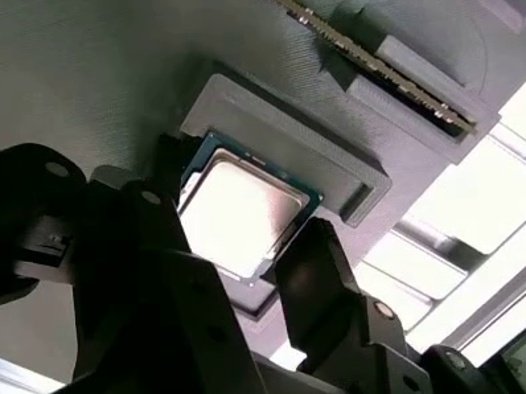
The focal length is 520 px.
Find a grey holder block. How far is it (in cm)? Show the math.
Position in the image: (233, 107)
Endpoints: (197, 96), (379, 198)
Apparent size = sqrt((379 - 197)^2 + (198 - 96)^2) = 209 px
True size: about 5.8 cm
Distance from the camera = focal length * true size / apparent size = 520 * 5.8 / 209 = 14.4 cm
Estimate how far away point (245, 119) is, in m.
0.135
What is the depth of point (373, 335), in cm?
10.8
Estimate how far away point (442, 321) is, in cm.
19.4
